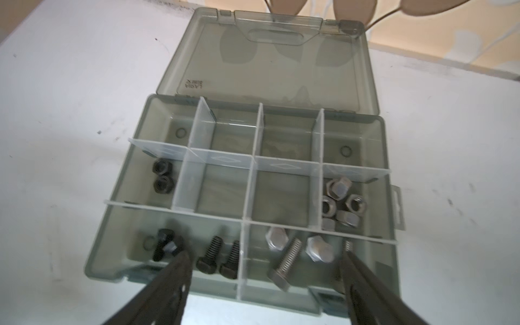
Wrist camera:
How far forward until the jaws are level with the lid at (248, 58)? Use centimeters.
29 centimeters
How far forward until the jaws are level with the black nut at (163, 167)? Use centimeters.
15 centimeters
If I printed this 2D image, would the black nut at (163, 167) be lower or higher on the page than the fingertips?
Higher
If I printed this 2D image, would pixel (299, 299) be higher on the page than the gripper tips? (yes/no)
No
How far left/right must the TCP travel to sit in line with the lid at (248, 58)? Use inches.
Left: 1 inch
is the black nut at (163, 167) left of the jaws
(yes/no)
Yes
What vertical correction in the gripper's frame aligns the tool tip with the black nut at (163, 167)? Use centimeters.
Down: 3 centimeters
